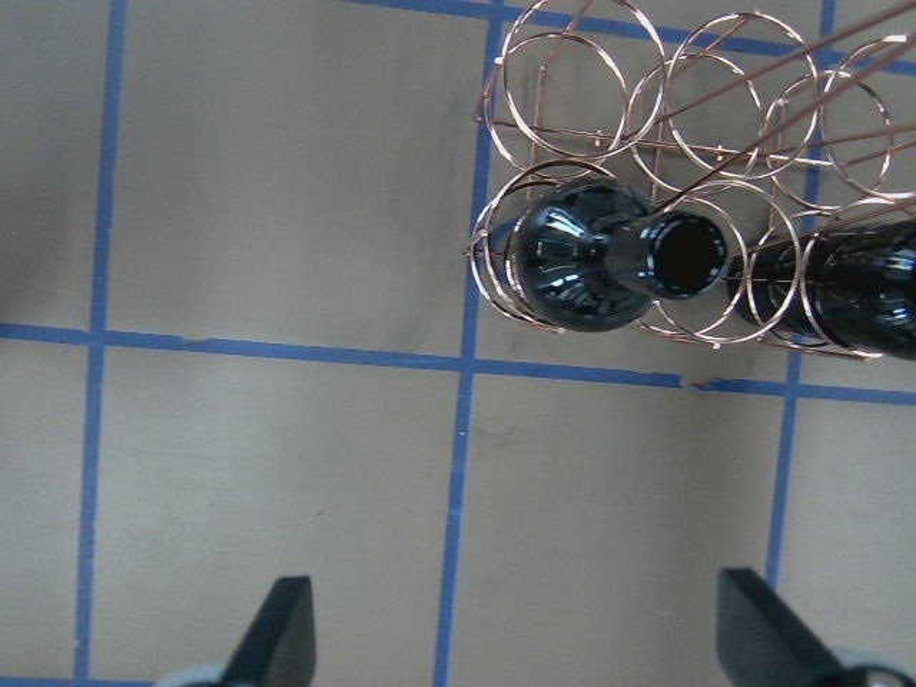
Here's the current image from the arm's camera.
Figure out whether the basket at (573, 135) lies left or right of the hand.
Right.

If the hand keeps moving straight where it points, how far until the fingertips are level with the basket at (573, 135), in inches?
Around 12.2 inches.

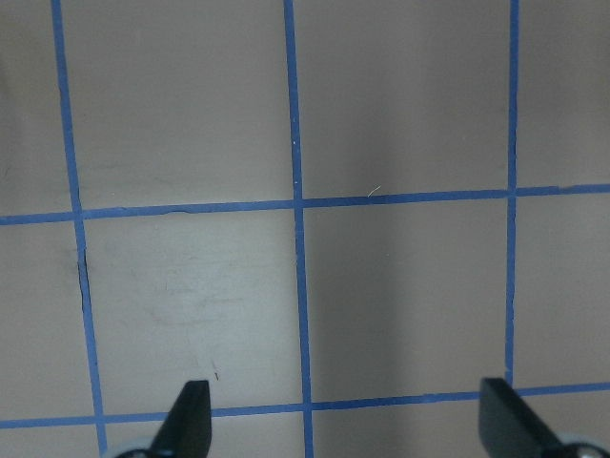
Figure out whether the grid lines at (294, 200) lies left or right of the hand.
Left.

If the hand keeps moving straight where it points, how far until the fingertips are level with the grid lines at (294, 200), in inches?
Around 13.2 inches.

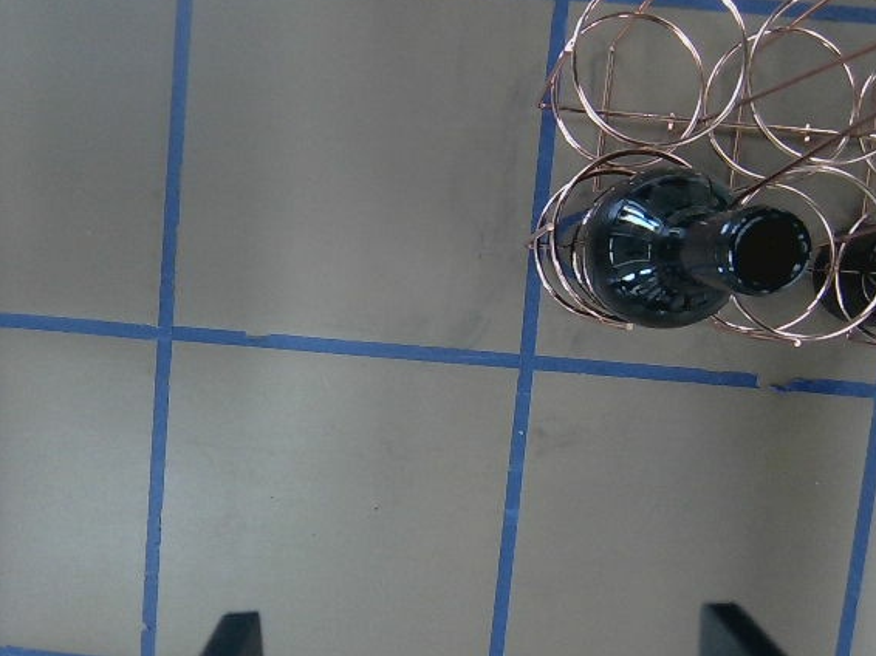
Figure out whether the racked bottle at (646, 251) lies left or right of the hand.
Right.

If the hand keeps moving straight where it points, how far until the fingertips are level with the racked bottle at (646, 251), in inches?
Around 5.7 inches.

